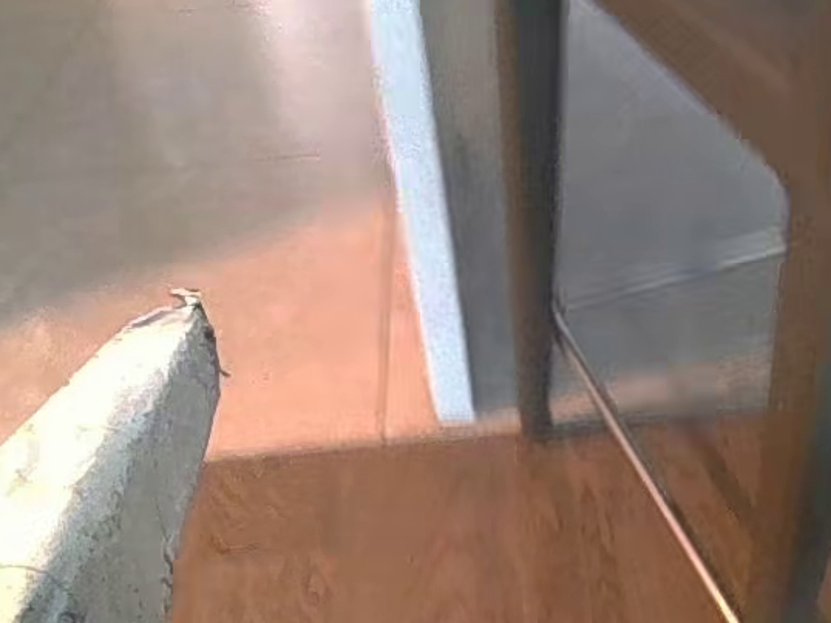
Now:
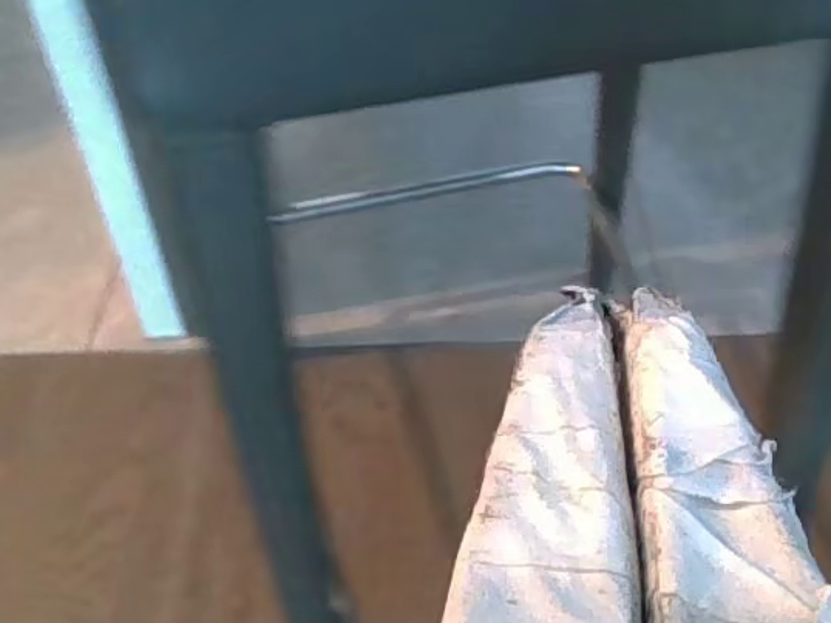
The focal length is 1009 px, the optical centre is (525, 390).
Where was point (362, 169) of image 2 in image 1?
[598, 243]
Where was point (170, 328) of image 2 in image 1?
[462, 411]
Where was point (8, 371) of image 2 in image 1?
[310, 465]
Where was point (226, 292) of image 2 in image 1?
out of view
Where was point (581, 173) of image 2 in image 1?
hidden
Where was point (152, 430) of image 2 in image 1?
[469, 515]
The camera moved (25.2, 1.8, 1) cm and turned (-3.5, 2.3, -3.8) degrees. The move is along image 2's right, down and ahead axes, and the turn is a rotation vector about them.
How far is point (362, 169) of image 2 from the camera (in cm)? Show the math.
Same point in image 1: (598, 243)
Lens distortion: small
With the camera's turn undone = (598, 243) rotated by (3.5, -2.3, 3.8) degrees = (570, 184)
Disparity in x = 570 - 362 = 208 px
Pixels from centre = 570 - 525 = 45 px
Depth = (focal length · move right - pixels from centre · move ahead) / disparity = (1009 · 25.2 - 45 · 1) / 208 = (25426.8 - 45) / 208 = 25381.8 / 208 = 122.0 cm
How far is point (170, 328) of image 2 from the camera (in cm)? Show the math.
Same point in image 1: (462, 411)
Lens distortion: small
With the camera's turn undone = (462, 411) rotated by (3.5, -2.3, 3.8) degrees = (422, 344)
Disparity in x = 422 - 170 = 252 px
Pixels from centre = 422 - 525 = -103 px
Depth = (focal length · move right - pixels from centre · move ahead) / disparity = (1009 · 25.2 - (-103) · 1) / 252 = (25426.8 - (-103)) / 252 = 25529.8 / 252 = 101.3 cm
